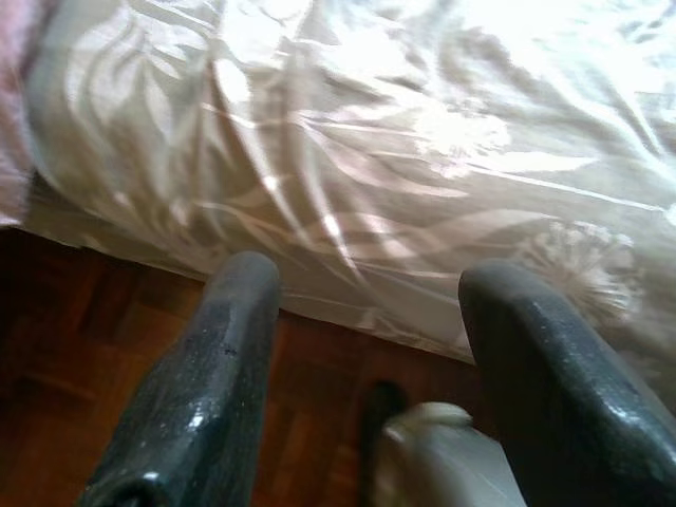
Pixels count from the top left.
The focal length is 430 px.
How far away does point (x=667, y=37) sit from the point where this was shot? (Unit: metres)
about 0.309 metres
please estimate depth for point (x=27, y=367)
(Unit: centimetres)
about 82.4 centimetres
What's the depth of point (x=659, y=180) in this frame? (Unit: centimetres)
about 28.7 centimetres
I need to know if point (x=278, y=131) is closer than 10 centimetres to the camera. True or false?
false
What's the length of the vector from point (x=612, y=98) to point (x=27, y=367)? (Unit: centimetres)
about 100.6 centimetres
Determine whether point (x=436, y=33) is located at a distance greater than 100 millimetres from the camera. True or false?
true
